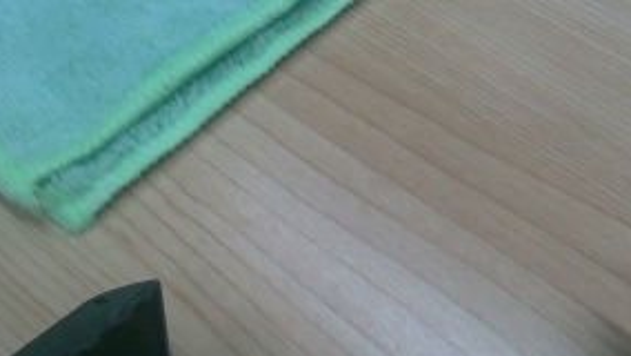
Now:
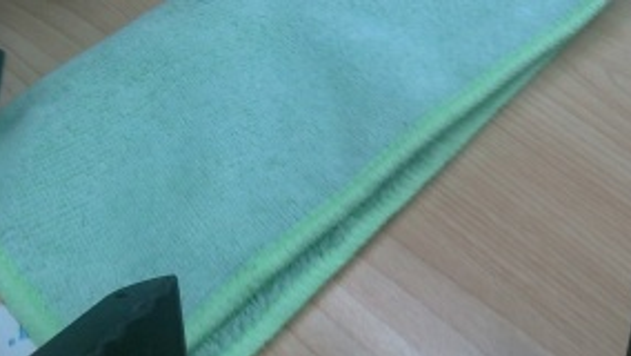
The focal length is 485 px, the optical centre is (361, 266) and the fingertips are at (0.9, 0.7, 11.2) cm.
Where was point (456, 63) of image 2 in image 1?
out of view
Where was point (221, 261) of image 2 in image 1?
[137, 60]
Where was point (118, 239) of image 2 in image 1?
[36, 52]
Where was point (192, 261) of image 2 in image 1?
[108, 63]
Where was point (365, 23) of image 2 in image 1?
out of view
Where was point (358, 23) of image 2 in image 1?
out of view
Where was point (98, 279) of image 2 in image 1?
[14, 84]
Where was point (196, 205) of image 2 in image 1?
[115, 17]
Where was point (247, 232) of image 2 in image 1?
[166, 36]
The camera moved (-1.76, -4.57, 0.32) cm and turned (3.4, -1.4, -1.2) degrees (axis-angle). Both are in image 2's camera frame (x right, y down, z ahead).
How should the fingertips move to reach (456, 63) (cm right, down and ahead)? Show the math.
Same point in image 1: out of view, so can't triangulate
Estimated depth ≈ 16.0 cm
Right of the camera = (x - centre x) * depth / focal length = (456 - 361) * 16.0 / 485 = 3.1 cm
Down from the camera = (y - centre y) * depth / focal length = (63 - 266) * 16.0 / 485 = -6.7 cm
From the fingertips = (right, down, depth) - fingertips = (3.1, -6.7, 16.0) - (0.9, 0.7, 11.2) = (2.2, -7.4, 4.8) cm
Would the fingertips close on that exact spot? no
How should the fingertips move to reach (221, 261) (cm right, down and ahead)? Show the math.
Same point in image 1: (137, 60)
Lens distortion: small
With the camera's turn undone = (137, 60) rotated by (-3.4, 1.4, 1.2) degrees = (160, 91)
Disparity in y = 91 - 261 = -170 px
Pixels from centre = 91 - 266 = -175 px
Depth = (focal length * move down - pixels from centre * move ahead) / disparity = (485 * (-4.57) - (-175) * 0.32) / (-170) = (-2216.45 - (-56)) / (-170) = -2160.45 / (-170) = 12.7 cm
Right of the camera = (x - centre x) * depth / focal length = (221 - 361) * 12.7 / 485 = -3.7 cm
Down from the camera = (y - centre y) * depth / focal length = (261 - 266) * 12.7 / 485 = -0.1 cm
From the fingertips = (right, down, depth) - fingertips = (-3.7, -0.1, 12.7) - (0.9, 0.7, 11.2) = (-4.6, -0.8, 1.5) cm
Would the fingertips close on that exact spot? no
